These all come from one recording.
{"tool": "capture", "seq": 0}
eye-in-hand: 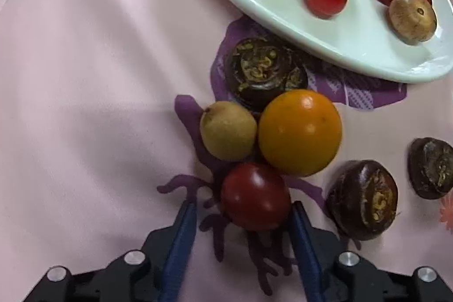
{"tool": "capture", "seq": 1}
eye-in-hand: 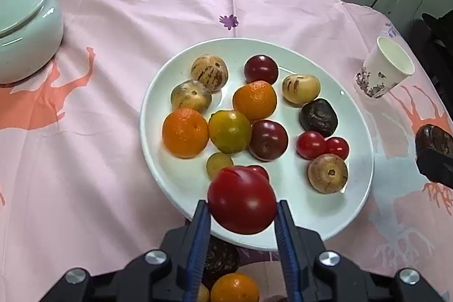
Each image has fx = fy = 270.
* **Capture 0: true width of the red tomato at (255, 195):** 33 mm
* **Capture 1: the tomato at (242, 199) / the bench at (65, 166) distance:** 204 mm
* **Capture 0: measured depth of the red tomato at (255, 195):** 113 mm
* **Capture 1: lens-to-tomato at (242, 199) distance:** 113 mm
